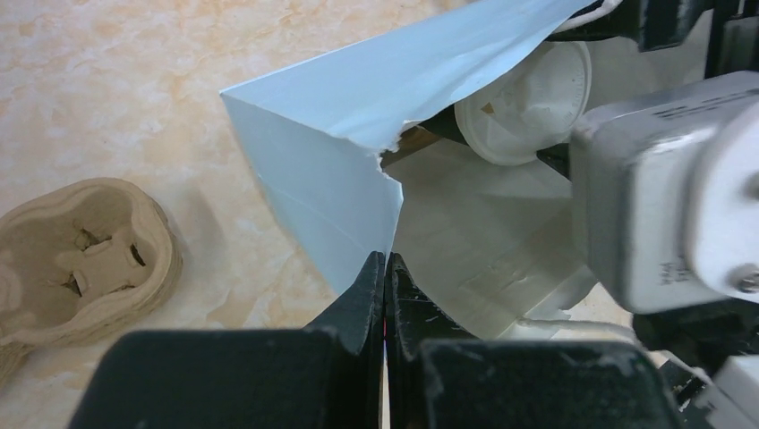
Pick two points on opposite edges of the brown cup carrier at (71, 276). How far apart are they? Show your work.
Physical size: about 10.8 cm
Opposite edges: (35, 199), (100, 337)
Apparent size = sqrt((100 - 35)^2 + (337 - 199)^2) = 153 px
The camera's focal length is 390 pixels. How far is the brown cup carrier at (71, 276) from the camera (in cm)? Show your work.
Distance = focal length * physical size / apparent size = 390 * 10.8 / 153 = 27.5 cm
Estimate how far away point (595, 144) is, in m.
0.080
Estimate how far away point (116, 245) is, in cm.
30.2
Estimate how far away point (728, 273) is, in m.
0.070
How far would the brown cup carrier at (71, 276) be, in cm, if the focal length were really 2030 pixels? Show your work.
Distance = focal length * physical size / apparent size = 2030 * 10.8 / 153 = 143.3 cm
